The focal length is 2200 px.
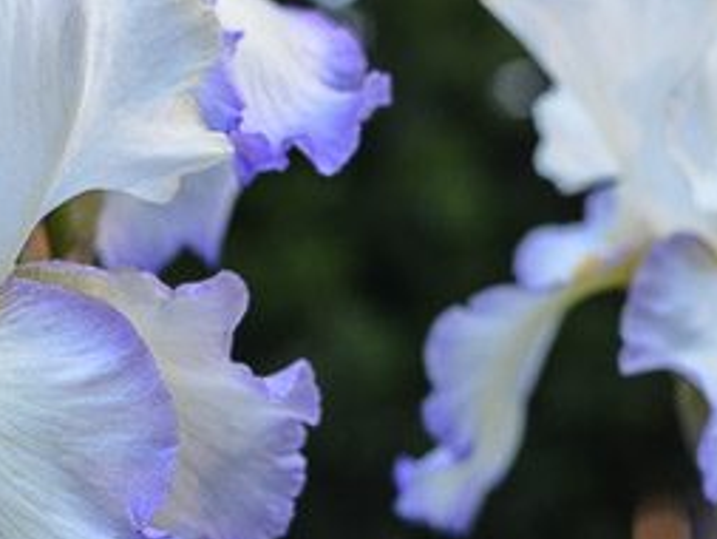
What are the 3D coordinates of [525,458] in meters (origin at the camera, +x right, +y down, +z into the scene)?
(0.41, 0.46, 5.41)

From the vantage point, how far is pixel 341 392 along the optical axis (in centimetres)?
486

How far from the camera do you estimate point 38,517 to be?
16.5 inches

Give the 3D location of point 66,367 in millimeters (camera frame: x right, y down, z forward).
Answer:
(-58, 19, 435)

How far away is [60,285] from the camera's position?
48cm

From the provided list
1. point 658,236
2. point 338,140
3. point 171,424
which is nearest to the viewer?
point 171,424

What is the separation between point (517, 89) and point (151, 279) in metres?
5.11

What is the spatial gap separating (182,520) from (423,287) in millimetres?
4822

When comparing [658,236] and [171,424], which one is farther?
[658,236]

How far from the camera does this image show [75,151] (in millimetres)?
464

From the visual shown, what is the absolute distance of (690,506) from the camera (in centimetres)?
591

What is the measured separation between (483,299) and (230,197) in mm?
116

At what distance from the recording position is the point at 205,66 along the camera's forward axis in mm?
455

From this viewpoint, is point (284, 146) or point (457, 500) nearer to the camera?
point (284, 146)

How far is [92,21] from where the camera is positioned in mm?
450

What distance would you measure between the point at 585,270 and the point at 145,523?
0.95ft

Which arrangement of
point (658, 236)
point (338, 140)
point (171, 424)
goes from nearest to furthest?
point (171, 424)
point (338, 140)
point (658, 236)

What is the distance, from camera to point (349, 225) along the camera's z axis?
5.27 m

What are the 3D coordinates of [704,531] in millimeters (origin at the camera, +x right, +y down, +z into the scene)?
(855, 650, 5495)

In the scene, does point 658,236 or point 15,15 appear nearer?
point 15,15

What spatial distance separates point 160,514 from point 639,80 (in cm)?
26

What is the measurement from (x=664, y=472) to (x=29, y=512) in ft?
17.9

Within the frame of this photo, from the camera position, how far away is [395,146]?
5.52 m
